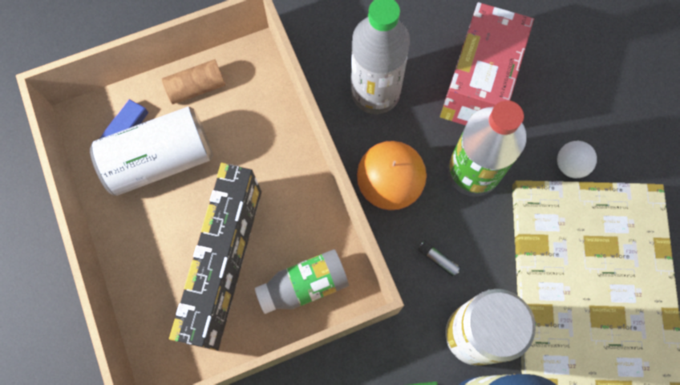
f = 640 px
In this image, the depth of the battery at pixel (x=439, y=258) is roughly 0.717 m.
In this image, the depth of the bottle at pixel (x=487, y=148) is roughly 0.632 m.
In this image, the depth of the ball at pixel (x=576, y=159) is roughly 0.722 m.
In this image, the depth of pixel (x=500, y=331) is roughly 0.588 m.
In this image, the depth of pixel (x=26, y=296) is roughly 0.722 m.
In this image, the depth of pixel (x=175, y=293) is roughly 0.719 m.
